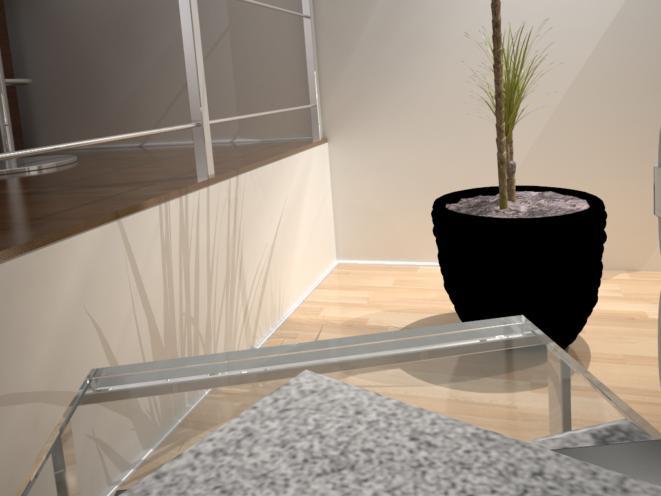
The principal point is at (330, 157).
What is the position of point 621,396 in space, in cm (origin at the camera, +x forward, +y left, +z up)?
(108, -56, -46)

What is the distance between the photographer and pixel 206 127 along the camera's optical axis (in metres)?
1.24

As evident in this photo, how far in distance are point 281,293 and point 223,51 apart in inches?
37.0

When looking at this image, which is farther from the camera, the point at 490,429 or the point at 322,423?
the point at 490,429

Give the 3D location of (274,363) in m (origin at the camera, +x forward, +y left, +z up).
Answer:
(0.48, 0.05, -0.17)

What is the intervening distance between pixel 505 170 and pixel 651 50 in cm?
73

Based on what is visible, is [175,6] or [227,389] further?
[175,6]

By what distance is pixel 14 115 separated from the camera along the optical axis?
2.27m

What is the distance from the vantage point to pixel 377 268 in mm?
1931

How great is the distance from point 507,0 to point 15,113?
1911 mm

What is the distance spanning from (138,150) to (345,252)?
826 mm

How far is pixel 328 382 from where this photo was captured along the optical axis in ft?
0.83

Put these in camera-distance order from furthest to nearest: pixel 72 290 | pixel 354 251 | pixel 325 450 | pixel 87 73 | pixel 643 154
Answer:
pixel 87 73
pixel 354 251
pixel 643 154
pixel 72 290
pixel 325 450

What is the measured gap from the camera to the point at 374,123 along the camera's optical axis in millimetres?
1918

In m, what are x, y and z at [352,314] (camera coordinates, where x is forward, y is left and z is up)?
(1.56, -0.06, -0.43)

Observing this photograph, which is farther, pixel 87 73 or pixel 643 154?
pixel 87 73

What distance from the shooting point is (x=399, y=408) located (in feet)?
0.75

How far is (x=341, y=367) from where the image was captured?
0.46m

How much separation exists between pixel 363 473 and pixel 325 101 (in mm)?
1794

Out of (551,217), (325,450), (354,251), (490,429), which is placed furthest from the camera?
(354,251)

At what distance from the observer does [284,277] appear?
1.59m

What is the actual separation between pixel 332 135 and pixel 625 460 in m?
1.77

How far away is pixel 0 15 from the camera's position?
7.28 ft
